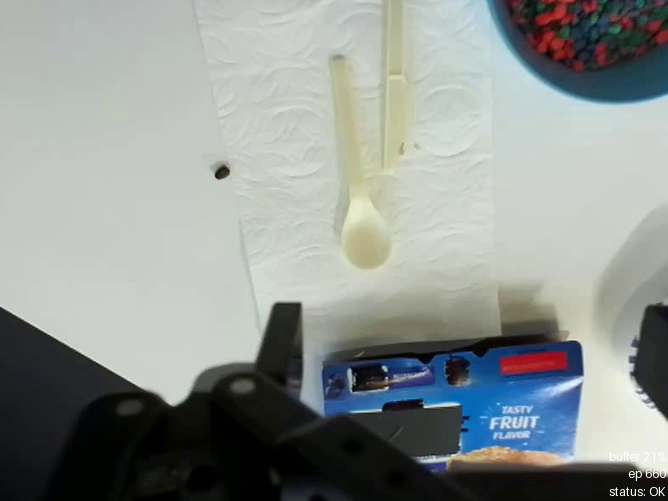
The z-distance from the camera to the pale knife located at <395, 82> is 16 in.
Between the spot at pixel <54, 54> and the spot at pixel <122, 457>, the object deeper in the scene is the spot at pixel <54, 54>.
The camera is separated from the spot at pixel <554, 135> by 17 in.
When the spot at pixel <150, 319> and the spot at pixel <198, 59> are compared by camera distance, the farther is the spot at pixel <150, 319>.
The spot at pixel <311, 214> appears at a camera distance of 17 in.
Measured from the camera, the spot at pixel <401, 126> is 17 in away.
